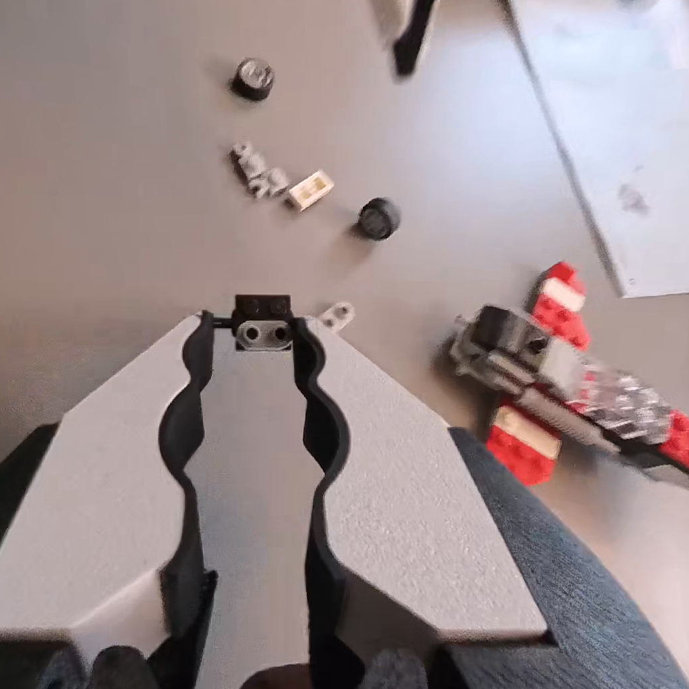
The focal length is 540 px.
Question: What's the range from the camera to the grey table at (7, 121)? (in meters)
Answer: 0.164 meters

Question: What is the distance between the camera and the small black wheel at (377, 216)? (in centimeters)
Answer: 20.2 centimeters

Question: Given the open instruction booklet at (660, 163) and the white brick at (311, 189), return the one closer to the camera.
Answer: the white brick

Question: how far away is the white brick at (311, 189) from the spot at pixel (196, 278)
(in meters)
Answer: 0.057 meters

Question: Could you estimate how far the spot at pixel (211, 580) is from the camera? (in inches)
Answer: 5.6 inches

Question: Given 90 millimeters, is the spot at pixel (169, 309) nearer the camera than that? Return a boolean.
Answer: false

